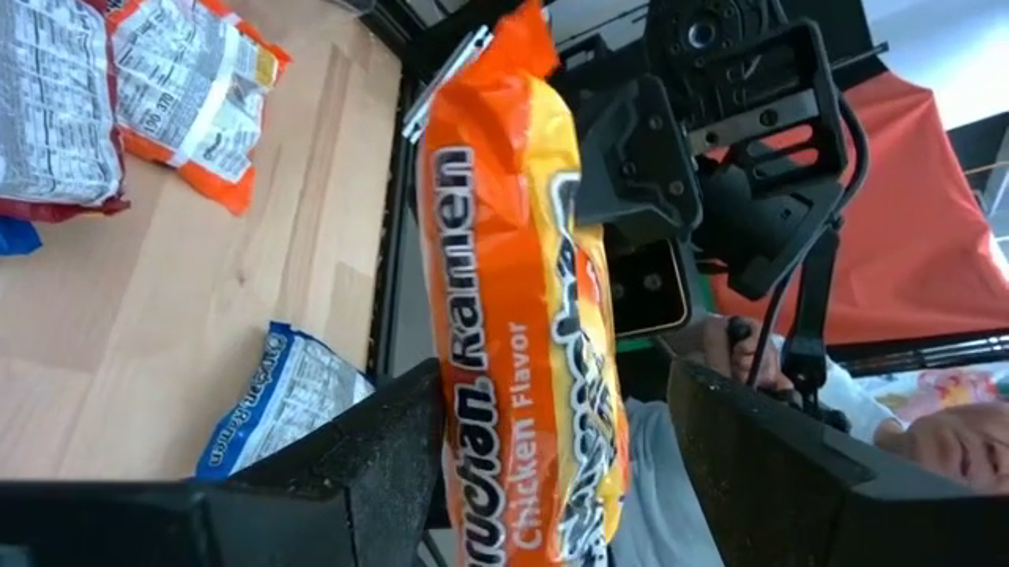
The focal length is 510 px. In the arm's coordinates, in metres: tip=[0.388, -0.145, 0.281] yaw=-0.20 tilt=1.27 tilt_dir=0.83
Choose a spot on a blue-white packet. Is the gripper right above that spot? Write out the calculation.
Blue-white packet: pixel (306, 385)
Going straight down, the gripper lands at: (556, 377)
Gap right in the picture ≈ 0.110 m (measured in the arm's xy plane; from this camera angle, the point appears left of the landing spot)
Gap up in the picture ≈ 0.096 m
Picture right, in the arm's axes = (cos(yaw), sin(yaw)) = (cos(-0.20), sin(-0.20)) = (0.980, -0.199)
Picture up, in the arm's axes = (-sin(yaw), cos(yaw)) = (0.199, 0.980)
Move = gap right × picture right + gap up × picture up = 0.110 × (0.980, -0.199) + 0.096 × (0.199, 0.980) = (0.127, 0.072) m
Goal = tip + move = (0.388, -0.145) + (0.127, 0.072) = (0.515, -0.073) m
Distance to move = √(0.127² + 0.072²) = 0.146 m
Lined up (within 0.02 m)? 0.146 ≥ 0.02, so no
